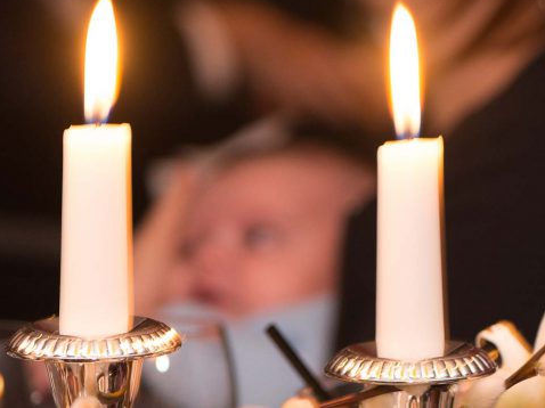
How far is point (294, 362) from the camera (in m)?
1.230
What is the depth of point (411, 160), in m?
1.165
